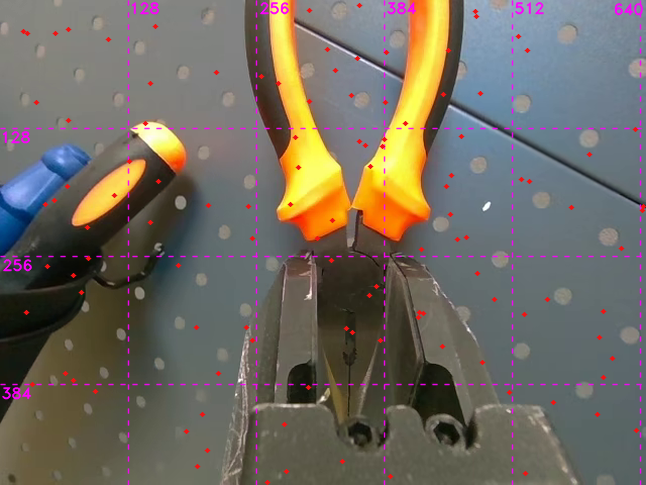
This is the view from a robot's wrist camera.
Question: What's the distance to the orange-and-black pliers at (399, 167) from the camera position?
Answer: About 10 centimetres.

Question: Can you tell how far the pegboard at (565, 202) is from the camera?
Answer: About 14 centimetres.

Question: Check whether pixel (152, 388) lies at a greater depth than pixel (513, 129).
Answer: Yes.

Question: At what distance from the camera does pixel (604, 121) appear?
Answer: About 13 centimetres.

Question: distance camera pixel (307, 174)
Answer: About 10 centimetres.

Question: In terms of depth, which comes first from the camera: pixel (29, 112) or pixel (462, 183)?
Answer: Pixel (462, 183).

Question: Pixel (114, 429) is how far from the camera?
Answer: About 20 centimetres.

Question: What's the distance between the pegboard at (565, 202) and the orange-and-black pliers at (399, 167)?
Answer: About 7 centimetres.

